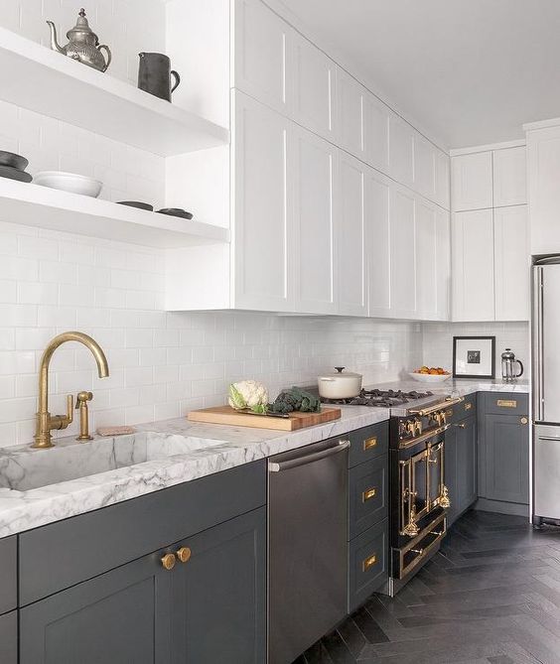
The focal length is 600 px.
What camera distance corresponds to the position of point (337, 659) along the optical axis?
96.1 inches

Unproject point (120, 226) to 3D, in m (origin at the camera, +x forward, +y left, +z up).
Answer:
(2.14, 0.56, 0.37)

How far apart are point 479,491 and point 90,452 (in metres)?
3.27

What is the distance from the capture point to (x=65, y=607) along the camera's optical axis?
1392 millimetres

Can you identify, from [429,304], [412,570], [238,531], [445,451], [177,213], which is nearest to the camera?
[238,531]

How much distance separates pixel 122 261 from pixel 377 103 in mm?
2066

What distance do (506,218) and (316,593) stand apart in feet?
11.5

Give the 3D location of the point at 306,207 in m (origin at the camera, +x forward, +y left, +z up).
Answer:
(2.94, -0.13, 0.60)

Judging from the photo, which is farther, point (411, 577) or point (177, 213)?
point (411, 577)

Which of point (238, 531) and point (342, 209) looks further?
point (342, 209)

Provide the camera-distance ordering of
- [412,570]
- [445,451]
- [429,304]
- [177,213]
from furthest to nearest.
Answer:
[429,304] > [445,451] > [412,570] > [177,213]

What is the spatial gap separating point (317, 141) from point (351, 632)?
2312mm

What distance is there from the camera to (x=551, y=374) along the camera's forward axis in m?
4.03

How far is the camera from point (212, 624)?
6.07 ft

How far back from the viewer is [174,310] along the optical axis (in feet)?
8.68

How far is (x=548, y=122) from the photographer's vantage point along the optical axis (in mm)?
4273

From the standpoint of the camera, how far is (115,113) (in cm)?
216

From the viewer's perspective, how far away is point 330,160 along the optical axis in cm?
313

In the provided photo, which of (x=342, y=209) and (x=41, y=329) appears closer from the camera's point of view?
(x=41, y=329)

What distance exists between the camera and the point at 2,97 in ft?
6.56

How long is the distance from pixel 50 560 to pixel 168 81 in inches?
68.3

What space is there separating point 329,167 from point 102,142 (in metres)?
1.22

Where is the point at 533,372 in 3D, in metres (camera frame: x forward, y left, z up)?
(4.12, -1.73, -0.28)
